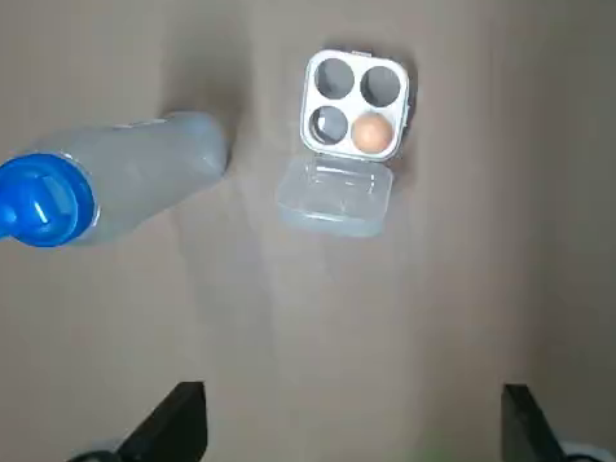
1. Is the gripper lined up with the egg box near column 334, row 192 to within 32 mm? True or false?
False
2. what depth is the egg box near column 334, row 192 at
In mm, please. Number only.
476
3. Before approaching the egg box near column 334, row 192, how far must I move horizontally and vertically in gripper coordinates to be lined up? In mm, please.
left by 44, up by 44
